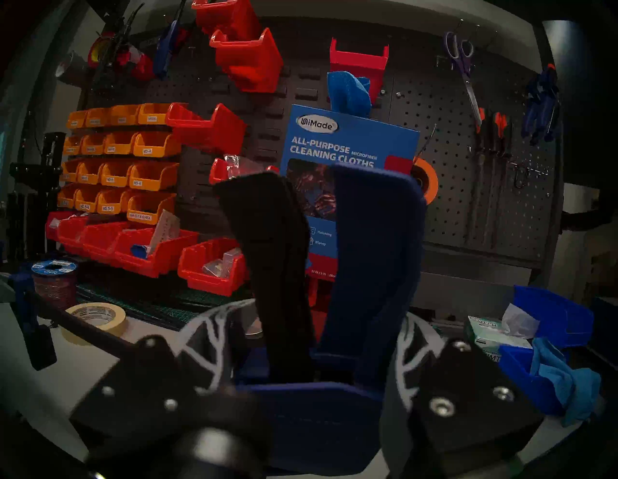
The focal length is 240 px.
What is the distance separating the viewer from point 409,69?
0.483m

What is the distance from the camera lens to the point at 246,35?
0.453 meters

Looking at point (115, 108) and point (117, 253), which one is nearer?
point (117, 253)

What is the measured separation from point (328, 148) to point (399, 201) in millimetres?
271

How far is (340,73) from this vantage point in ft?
0.936

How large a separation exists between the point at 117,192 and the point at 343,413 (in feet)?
2.328

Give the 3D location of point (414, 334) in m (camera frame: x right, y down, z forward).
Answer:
(0.043, 0.039, 0.088)

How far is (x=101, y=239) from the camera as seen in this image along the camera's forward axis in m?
0.458

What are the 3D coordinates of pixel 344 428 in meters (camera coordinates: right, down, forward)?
(0.017, 0.080, 0.088)

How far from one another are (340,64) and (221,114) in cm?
22.9

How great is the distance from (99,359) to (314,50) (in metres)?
0.732

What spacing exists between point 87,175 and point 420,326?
77.9 cm

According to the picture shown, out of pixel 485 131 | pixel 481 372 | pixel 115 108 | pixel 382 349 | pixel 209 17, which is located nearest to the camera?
pixel 481 372

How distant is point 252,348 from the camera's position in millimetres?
103

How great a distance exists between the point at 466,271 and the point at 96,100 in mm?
1169

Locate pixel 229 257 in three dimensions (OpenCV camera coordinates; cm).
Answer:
(-13.3, 3.6, 41.3)

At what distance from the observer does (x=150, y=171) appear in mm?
541

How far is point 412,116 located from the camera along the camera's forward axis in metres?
0.495

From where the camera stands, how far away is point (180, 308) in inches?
19.20

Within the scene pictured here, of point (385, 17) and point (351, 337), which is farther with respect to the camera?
point (385, 17)

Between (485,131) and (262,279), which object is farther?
(485,131)

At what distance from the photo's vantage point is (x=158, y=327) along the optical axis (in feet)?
1.326

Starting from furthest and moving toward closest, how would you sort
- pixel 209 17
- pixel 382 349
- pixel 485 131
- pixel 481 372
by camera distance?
1. pixel 485 131
2. pixel 209 17
3. pixel 382 349
4. pixel 481 372
